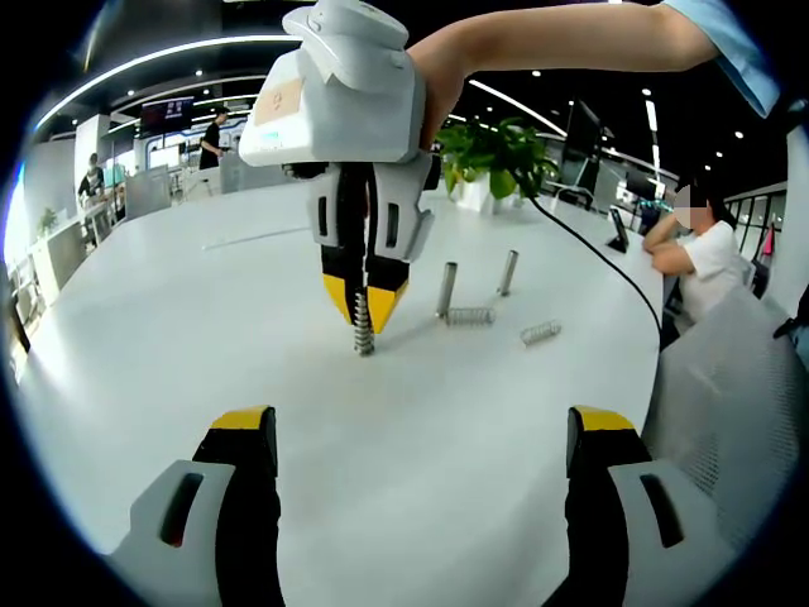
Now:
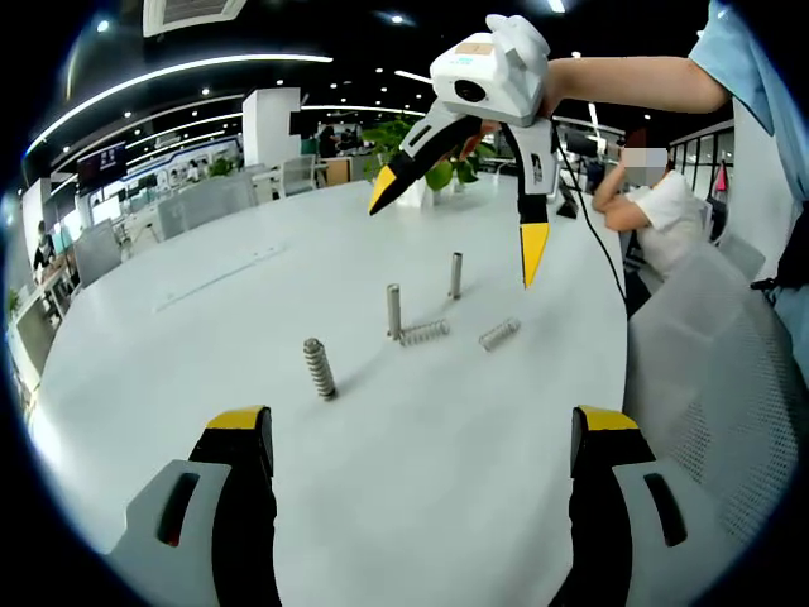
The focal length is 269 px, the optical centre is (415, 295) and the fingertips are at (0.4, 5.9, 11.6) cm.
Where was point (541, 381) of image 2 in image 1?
[571, 383]
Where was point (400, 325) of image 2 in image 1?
[449, 303]
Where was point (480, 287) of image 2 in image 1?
[528, 292]
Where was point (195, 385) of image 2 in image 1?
[226, 324]
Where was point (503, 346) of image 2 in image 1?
[542, 344]
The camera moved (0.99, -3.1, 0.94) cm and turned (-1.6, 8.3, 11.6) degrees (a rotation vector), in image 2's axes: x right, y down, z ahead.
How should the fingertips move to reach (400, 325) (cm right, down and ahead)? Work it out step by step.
In image 1: (449, 303)
Lens distortion: small
With the camera's turn undone = (449, 303) rotated by (1.6, -8.3, -11.6) degrees = (410, 292)
Parallax in y = 292 - 325 = -33 px
Pixels from centre = 292 - 295 = -3 px
Depth = (focal length * move down - pixels from centre * move ahead) / parallax = (269 * (-3.1) - (-3) * 0.94) / (-33) = (-833.9 - (-2.82)) / (-33) = -831.08 / (-33) = 25.2 cm
Right of the camera = (x - centre x) * depth / focal length = (400 - 415) * 25.2 / 269 = -1.4 cm
Down from the camera = (y - centre y) * depth / focal length = (325 - 295) * 25.2 / 269 = 2.8 cm
Offset = (right, down, depth) - fingertips = (-1.4, 2.8, 25.2) - (0.4, 5.9, 11.6) = (-1.8, -3.1, 13.6) cm
Would closing now pinch that exact spot? no
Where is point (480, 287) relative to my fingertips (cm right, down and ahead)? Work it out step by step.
In image 1: (528, 292)
Lens distortion: too large to triangulate
Estimated depth ≈ 35.5 cm
Right of the camera ≈ 8.9 cm
Down from the camera ≈ -1.1 cm
Offset = (right, down, depth) - fingertips = (8.9, -1.1, 35.5) - (0.4, 5.9, 11.6) = (8.5, -7.0, 23.9) cm
Would closing now pinch that exact spot? no
